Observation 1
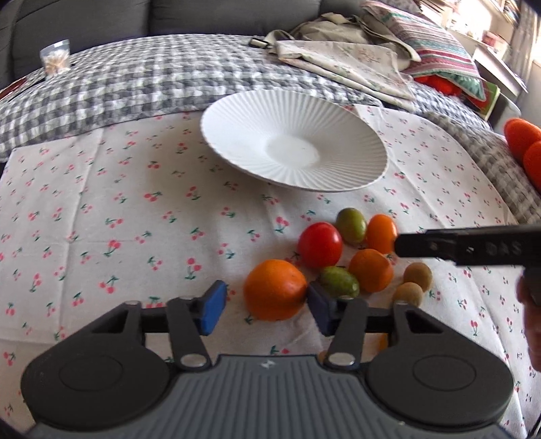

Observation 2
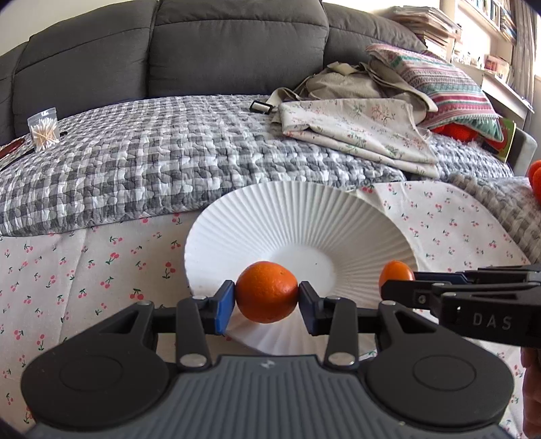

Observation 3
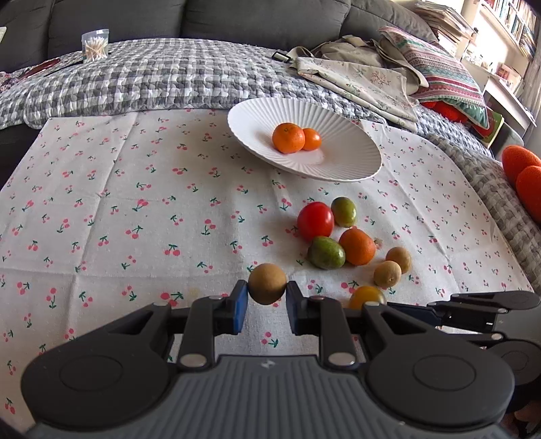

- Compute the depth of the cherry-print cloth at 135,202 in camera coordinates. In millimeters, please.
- 233 mm
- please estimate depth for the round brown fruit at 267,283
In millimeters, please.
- 143 mm
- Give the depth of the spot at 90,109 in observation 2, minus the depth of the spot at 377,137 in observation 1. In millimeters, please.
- 291 mm
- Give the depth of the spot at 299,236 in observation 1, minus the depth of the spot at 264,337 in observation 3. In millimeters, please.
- 51 mm
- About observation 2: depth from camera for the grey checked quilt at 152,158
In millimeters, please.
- 304 mm
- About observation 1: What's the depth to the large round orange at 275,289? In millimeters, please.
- 139 mm
